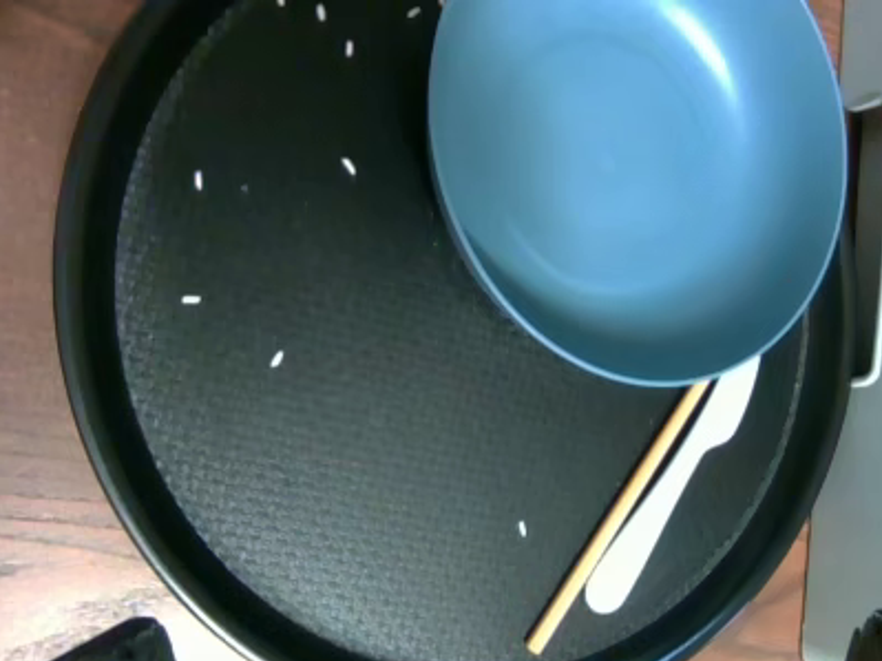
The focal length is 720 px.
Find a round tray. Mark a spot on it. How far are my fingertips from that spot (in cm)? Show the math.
Where the fingertips would meet: pixel (506, 653), depth ≈ 9.5 cm
Round tray: pixel (363, 460), depth ≈ 29.0 cm
Ahead = object depth - fingertip depth = 29.0 - 9.5 = 19.5 cm
Right of the fingertips ≈ -6.0 cm
Down from the fingertips ≈ -0.9 cm
Total distance = √(ahead² + right² + down²) = √(19.5² + (-6.0)² + (-0.9)²) = 20.4 cm
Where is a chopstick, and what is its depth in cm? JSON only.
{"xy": [589, 560], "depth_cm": 33.3}
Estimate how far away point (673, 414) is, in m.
0.350
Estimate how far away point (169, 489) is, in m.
0.260
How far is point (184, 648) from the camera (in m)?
0.268
